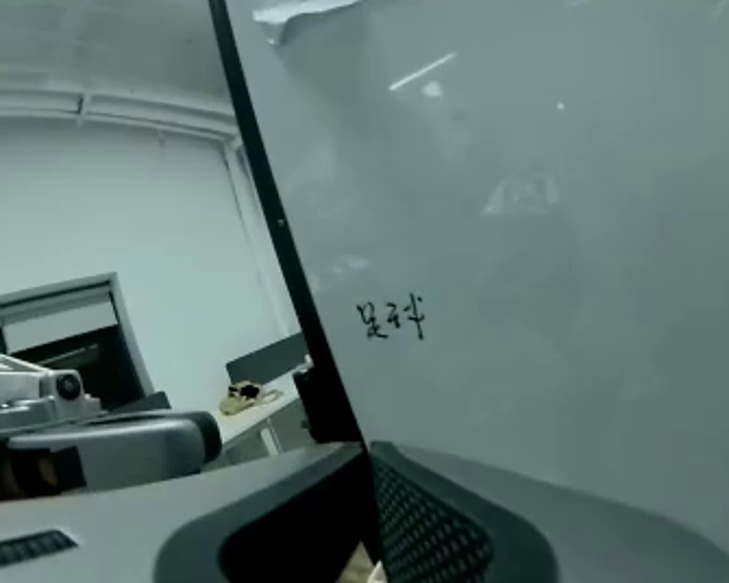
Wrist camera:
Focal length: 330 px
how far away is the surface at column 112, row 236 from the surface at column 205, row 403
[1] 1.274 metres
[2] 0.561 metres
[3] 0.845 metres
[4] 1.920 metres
1
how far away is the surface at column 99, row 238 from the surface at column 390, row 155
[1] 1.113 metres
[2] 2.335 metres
2
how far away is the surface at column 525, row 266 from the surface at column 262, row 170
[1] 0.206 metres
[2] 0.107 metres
1
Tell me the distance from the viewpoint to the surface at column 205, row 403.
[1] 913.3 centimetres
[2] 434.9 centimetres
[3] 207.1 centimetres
3
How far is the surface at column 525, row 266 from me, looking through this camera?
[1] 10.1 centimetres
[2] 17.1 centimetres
2
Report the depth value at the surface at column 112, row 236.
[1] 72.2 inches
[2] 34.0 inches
1
